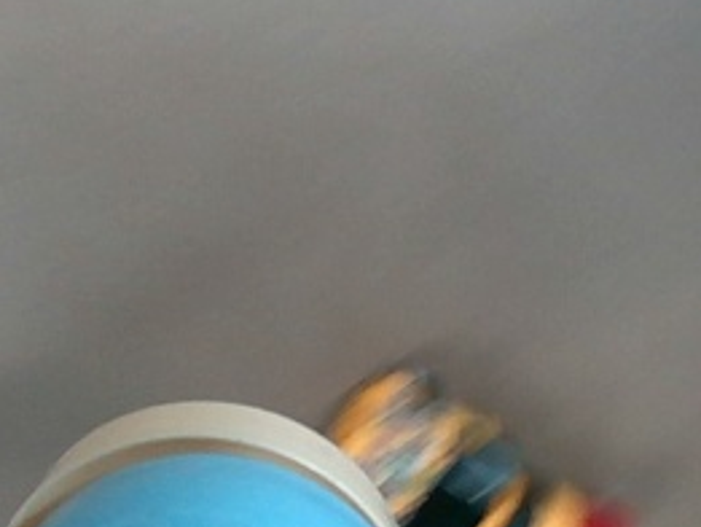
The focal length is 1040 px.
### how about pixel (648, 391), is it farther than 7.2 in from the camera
yep

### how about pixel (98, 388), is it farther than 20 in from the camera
nope

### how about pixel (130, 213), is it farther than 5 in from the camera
yep

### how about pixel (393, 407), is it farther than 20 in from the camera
nope

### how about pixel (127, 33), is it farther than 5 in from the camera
yep

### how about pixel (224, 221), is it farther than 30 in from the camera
nope

